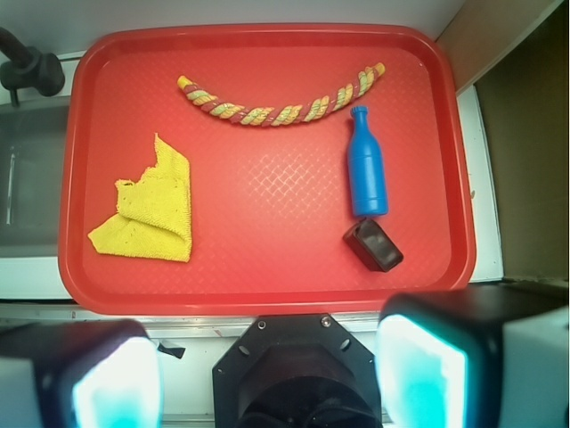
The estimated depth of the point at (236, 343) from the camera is 10.3 inches.
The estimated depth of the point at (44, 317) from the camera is 11.1 inches.
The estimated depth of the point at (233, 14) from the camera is 11.9 inches.
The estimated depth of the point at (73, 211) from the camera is 11.1 inches.
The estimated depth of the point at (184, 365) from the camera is 11.0 inches.
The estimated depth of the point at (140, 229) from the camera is 11.2 inches.
